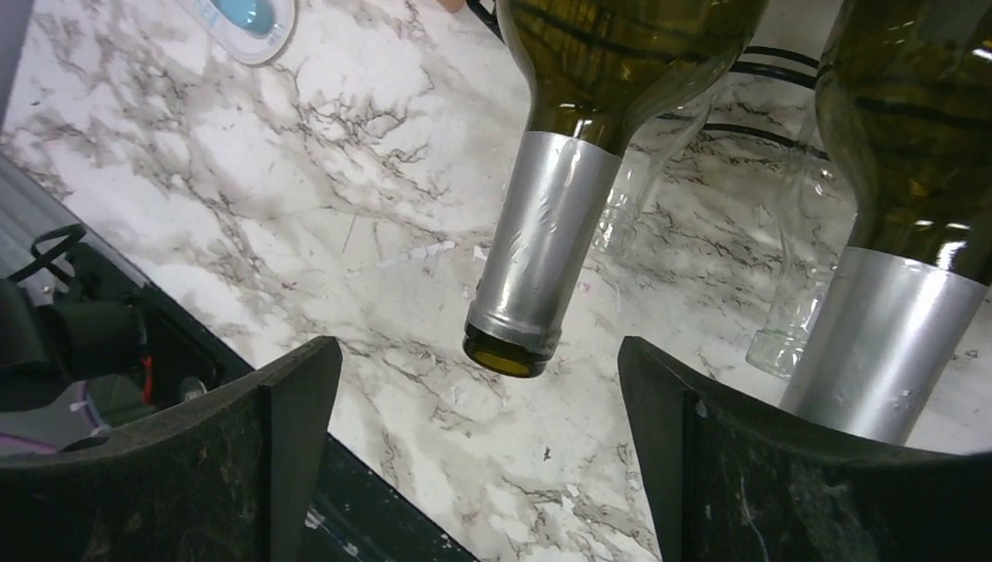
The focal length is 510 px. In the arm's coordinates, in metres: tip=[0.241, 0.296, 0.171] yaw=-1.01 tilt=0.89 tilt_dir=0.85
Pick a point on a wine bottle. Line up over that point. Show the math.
Wine bottle: at (545, 234)
Where the gripper would land: (481, 348)
Error right in the picture ≈ 0.019 m
Error up in the picture ≈ 0.033 m
Picture right, in the arm's axes = (cos(yaw), sin(yaw)) = (cos(-1.01), sin(-1.01)) = (0.532, -0.847)
Picture up, in the arm's axes = (-sin(yaw), cos(yaw)) = (0.847, 0.532)
Move = error right × picture right + error up × picture up = 0.019 × (0.532, -0.847) + 0.033 × (0.847, 0.532) = (0.038, 0.001) m
Target = tip + move = (0.241, 0.296) + (0.038, 0.001) = (0.279, 0.297) m
Distance to move = √(0.038² + 0.001²) = 0.038 m
Already lined up (within 0.02 m)? 0.038 ≥ 0.02, so no
